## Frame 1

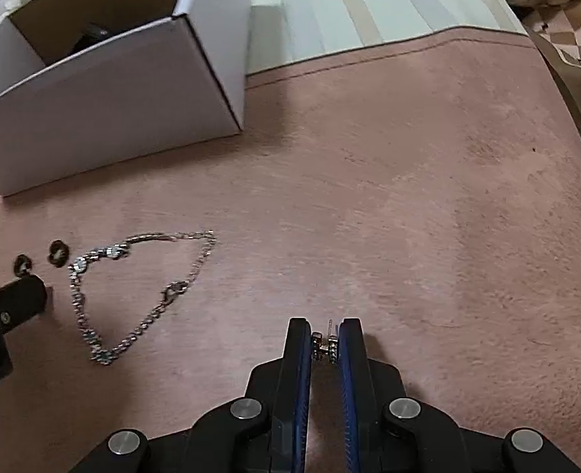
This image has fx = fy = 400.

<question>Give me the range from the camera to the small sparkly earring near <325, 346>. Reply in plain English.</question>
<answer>From the lens, the small sparkly earring near <325, 346> is about 0.133 meters away.</answer>
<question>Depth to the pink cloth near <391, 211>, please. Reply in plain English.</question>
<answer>The pink cloth near <391, 211> lies at roughly 0.151 meters from the camera.</answer>
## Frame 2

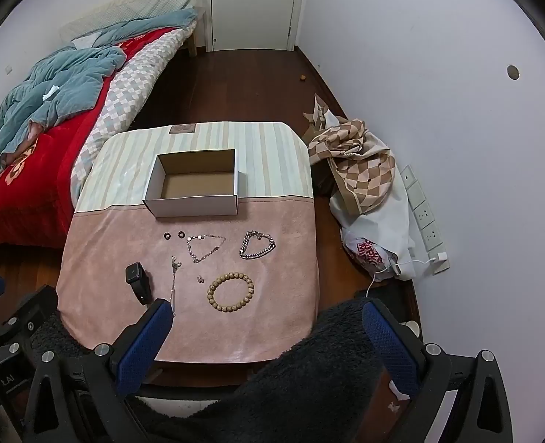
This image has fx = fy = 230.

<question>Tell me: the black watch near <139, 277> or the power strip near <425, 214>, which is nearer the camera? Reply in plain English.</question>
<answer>Between the power strip near <425, 214> and the black watch near <139, 277>, the nearer to the camera turns out to be the black watch.</answer>
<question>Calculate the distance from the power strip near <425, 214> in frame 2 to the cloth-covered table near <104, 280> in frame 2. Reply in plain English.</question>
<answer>Taking depth into account, the power strip near <425, 214> in frame 2 and the cloth-covered table near <104, 280> in frame 2 are 1.020 meters apart.</answer>
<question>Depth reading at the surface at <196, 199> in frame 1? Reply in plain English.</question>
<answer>The distance between the lens and the surface at <196, 199> in frame 1 is 0.175 meters.</answer>
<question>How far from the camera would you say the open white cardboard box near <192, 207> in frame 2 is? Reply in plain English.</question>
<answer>Looking through the camera, the open white cardboard box near <192, 207> in frame 2 is about 0.423 meters away.</answer>
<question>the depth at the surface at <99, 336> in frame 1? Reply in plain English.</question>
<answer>The surface at <99, 336> in frame 1 is at a depth of 0.157 meters.</answer>
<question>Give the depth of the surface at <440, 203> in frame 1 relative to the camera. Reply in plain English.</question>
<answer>The surface at <440, 203> in frame 1 is at a depth of 0.147 meters.</answer>
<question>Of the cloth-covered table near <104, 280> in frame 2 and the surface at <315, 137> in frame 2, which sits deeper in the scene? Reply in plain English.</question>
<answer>Of the cloth-covered table near <104, 280> in frame 2 and the surface at <315, 137> in frame 2, the camera is farther from the surface at <315, 137> in frame 2.</answer>
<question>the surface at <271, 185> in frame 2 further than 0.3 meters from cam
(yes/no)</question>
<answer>Yes</answer>
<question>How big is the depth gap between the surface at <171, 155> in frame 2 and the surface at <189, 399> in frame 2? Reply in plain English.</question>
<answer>The range offset of the surface at <171, 155> in frame 2 beyond the surface at <189, 399> in frame 2 is 0.147 meters.</answer>
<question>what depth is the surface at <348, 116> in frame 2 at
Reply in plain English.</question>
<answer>Seen from the camera, the surface at <348, 116> in frame 2 lies at a depth of 1.269 meters.</answer>
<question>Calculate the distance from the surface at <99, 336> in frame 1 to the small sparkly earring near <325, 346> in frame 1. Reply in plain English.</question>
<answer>Straight-line distance, the surface at <99, 336> in frame 1 to the small sparkly earring near <325, 346> in frame 1: 0.100 meters.</answer>
